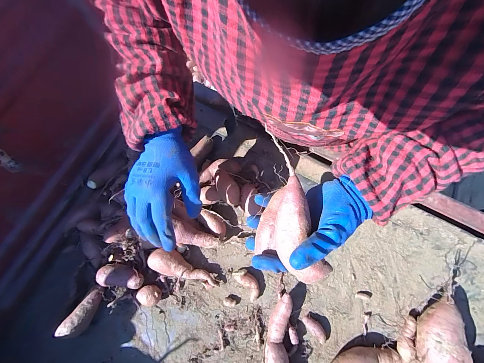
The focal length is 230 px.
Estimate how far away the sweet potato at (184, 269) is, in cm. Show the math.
Endpoints: (147, 263), (213, 278)
Real span ≈ 12.8 cm
Span in the image = √((213 - 147)² + (278 - 263)²) = 68 px
Distance from the camera = focal length × real span / span in the image = 230 × 12.8 / 68 = 43.3 cm
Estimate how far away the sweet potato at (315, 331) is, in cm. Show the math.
Endpoints: (301, 317), (326, 339)
Real span ≈ 5.6 cm
Span in the image = √((326 - 301)² + (339 - 317)²) = 33 px
Distance from the camera = focal length × real span / span in the image = 230 × 5.6 / 33 = 39.0 cm
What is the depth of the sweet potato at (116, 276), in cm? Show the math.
Endpoints: (96, 273), (143, 278)
Real span ≈ 8.9 cm
Span in the image = √((143 - 96)² + (278 - 273)²) = 47 px
Distance from the camera = focal length × real span / span in the image = 230 × 8.9 / 47 = 43.6 cm
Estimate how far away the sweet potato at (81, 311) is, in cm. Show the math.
Endpoints: (103, 287), (58, 337)
Real span ≈ 12.4 cm
Span in the image = √((103 - 58)² + (337 - 287)²) = 67 px
Distance from the camera = focal length × real span / span in the image = 230 × 12.4 / 67 = 42.6 cm
